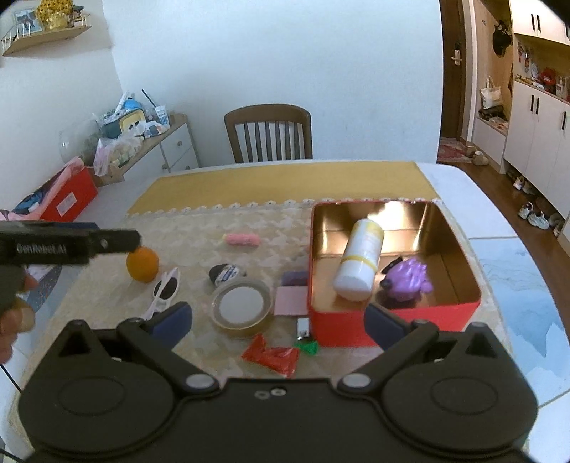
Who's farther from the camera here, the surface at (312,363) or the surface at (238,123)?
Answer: surface at (238,123)
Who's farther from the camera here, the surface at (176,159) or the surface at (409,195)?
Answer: surface at (176,159)
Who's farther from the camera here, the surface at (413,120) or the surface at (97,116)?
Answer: surface at (413,120)
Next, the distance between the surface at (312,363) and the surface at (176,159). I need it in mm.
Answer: 1124
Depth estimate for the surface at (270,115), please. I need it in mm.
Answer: 1095
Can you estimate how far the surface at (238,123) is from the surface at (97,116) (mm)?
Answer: 693
